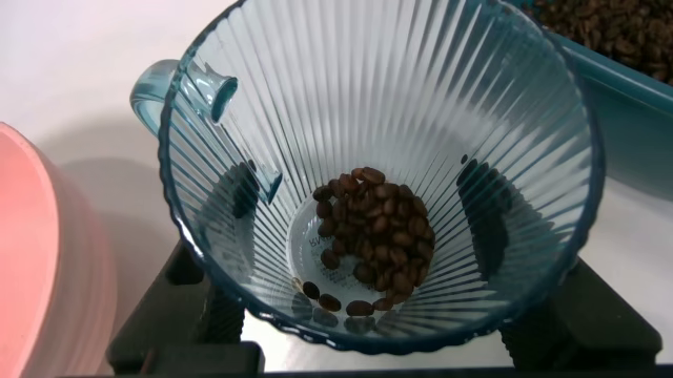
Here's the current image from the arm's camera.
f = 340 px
1. Depth comparison between the point at 84,251 and the point at 633,358: which is farther?
The point at 84,251
2. Can you measure the point at 47,341 to the point at 633,358? A rough figure will do.
140 mm
3. What is the depth value of the point at 184,333? A rough figure will do.
68 mm
4. The point at 584,317 closer than 40 mm to the lens?
Nope
